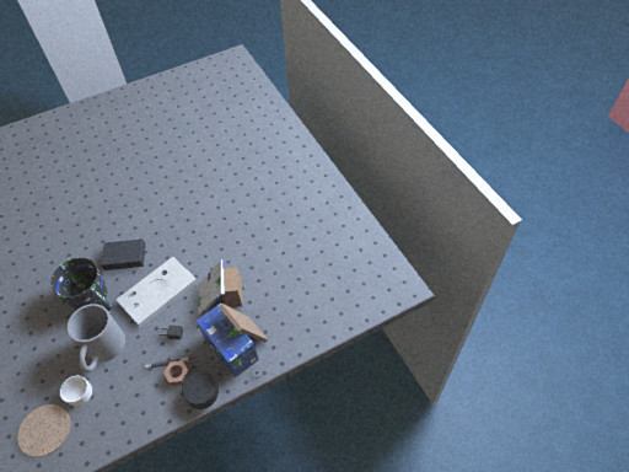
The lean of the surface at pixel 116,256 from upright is 89°.
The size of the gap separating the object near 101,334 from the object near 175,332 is 7 cm.
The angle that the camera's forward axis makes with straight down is 35°.
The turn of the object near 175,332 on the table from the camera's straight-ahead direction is 83°.
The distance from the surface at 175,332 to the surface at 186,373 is 9 cm.
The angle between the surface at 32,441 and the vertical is 90°.
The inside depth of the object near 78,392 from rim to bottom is 2 cm.
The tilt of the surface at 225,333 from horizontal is 0°.
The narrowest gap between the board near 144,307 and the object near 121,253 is 3 cm.
